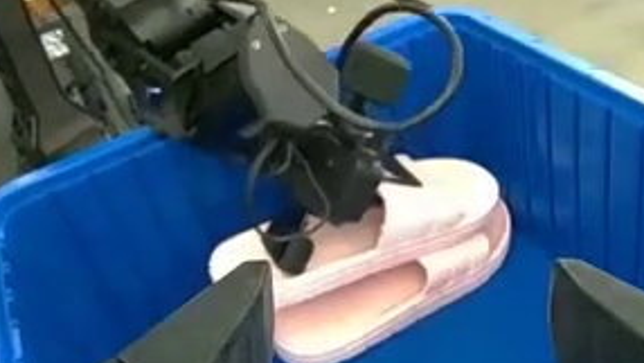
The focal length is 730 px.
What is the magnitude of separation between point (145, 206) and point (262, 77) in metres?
0.222

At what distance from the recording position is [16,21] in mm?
655

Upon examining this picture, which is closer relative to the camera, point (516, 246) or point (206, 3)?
point (206, 3)

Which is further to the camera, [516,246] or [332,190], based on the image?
[516,246]

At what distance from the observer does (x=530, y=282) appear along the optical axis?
637 mm

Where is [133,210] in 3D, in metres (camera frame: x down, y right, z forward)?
(0.024, -0.154, 0.612)

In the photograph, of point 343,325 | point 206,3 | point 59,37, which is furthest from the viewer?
point 59,37

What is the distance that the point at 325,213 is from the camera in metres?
0.538

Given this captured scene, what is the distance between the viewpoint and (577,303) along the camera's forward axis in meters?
0.096

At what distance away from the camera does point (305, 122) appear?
0.462 meters

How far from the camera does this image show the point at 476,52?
642 millimetres

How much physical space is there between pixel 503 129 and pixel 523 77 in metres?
0.069

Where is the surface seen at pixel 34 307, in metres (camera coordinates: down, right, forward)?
(0.090, -0.206, 0.538)

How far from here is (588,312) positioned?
9.1cm

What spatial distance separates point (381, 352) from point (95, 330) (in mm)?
242

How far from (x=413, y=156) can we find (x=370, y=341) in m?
0.185

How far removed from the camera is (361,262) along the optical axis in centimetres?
58.2

